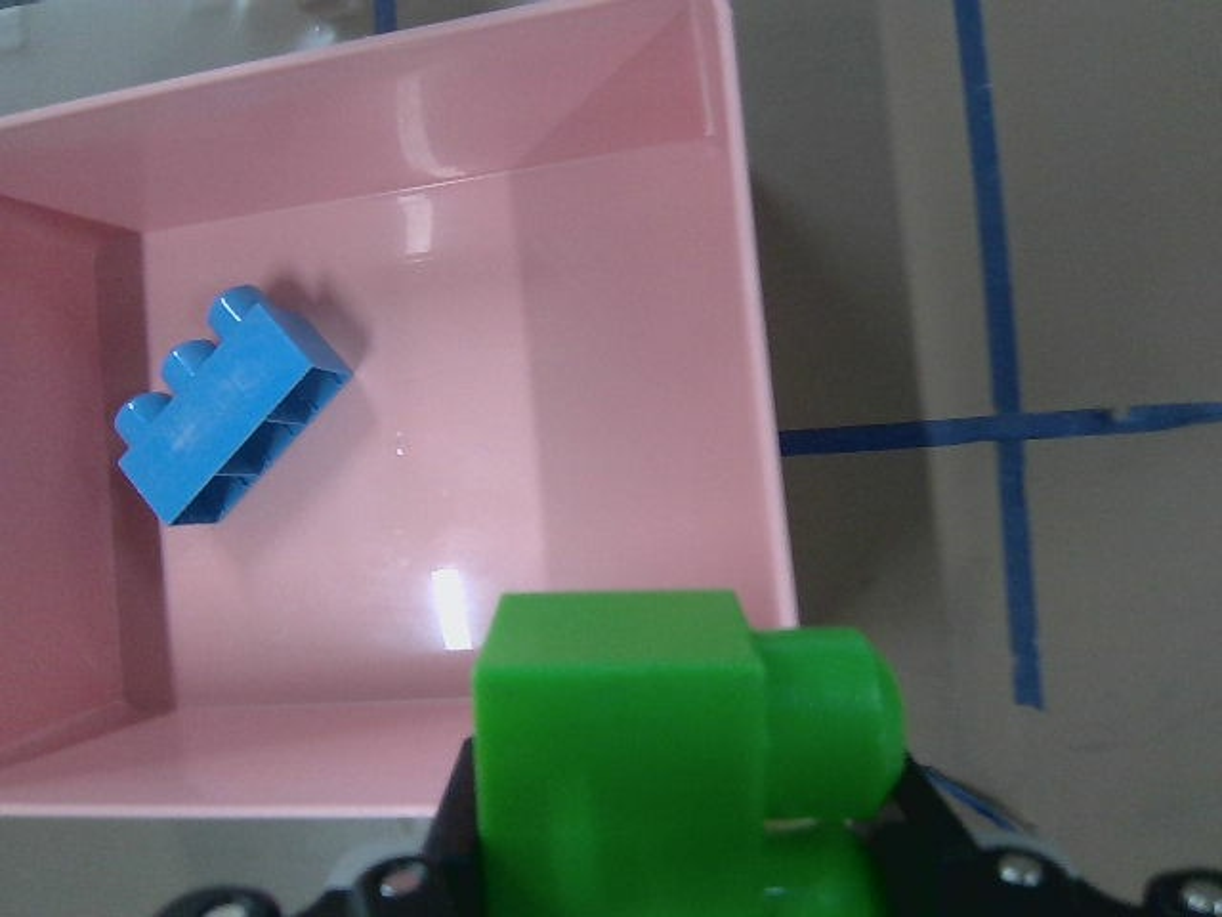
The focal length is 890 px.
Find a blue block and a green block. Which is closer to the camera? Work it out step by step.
Blue block: at (249, 390), depth ≈ 36.2 cm
Green block: at (638, 755), depth ≈ 12.4 cm
Depths: 12.4 < 36.2
Closer: green block
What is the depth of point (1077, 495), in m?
0.330
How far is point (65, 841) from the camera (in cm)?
42.2
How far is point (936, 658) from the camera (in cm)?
34.0
